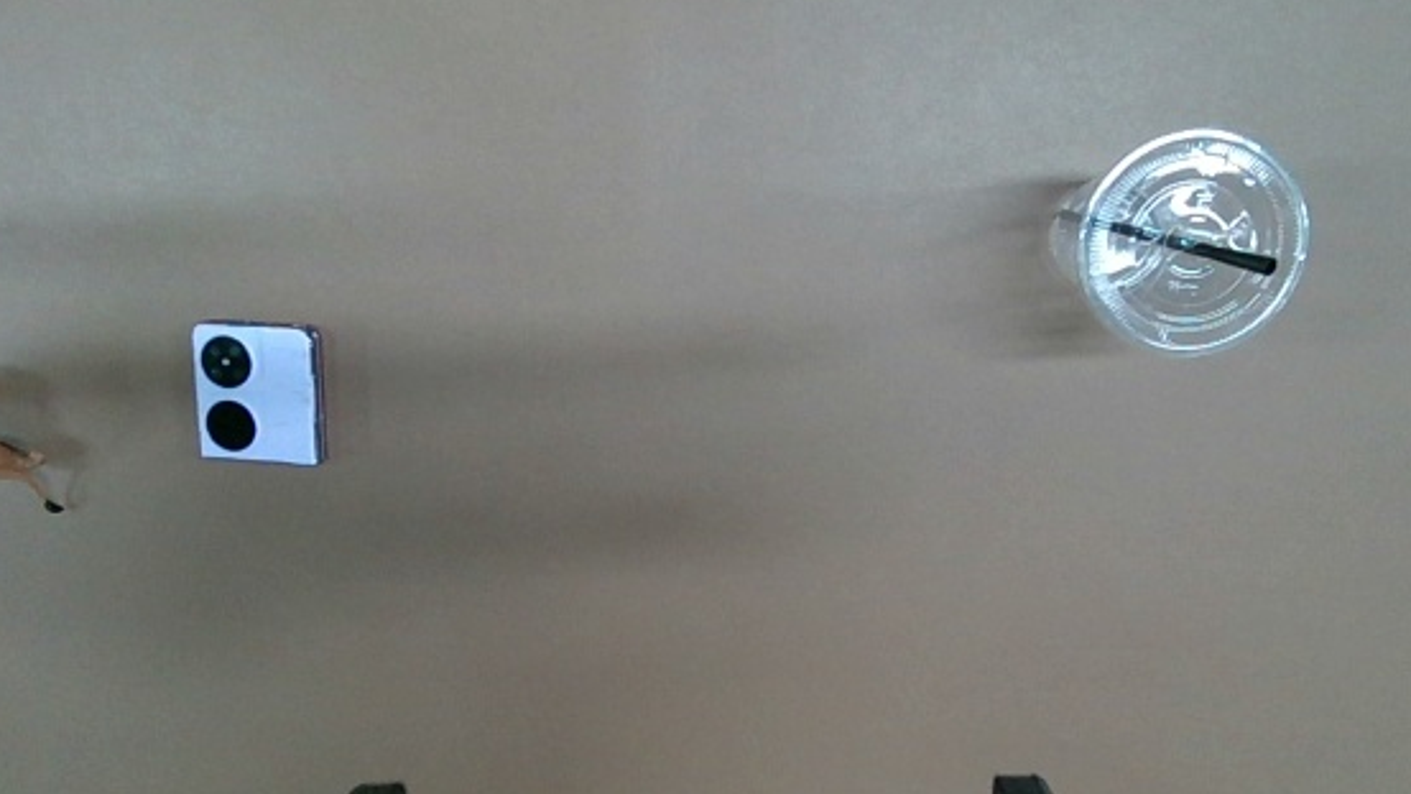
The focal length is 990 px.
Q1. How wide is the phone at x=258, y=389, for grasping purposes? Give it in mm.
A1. Approximately 81 mm

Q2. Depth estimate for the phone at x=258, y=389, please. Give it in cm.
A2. Approximately 59.7 cm

